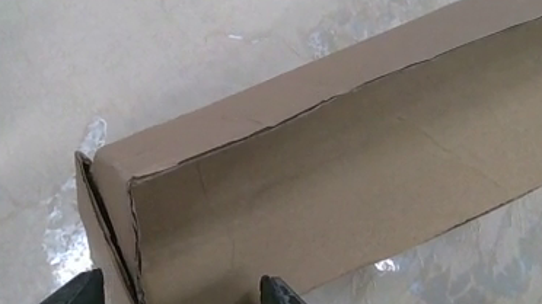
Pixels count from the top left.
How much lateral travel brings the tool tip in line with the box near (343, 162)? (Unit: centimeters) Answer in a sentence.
I need to move sideways to line up with the box near (343, 162), and the move is 5.0 centimeters to the right.
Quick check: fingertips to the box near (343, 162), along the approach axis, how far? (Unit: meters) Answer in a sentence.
The remaining forward travel before the fingers are even with the box near (343, 162) is 0.047 meters.
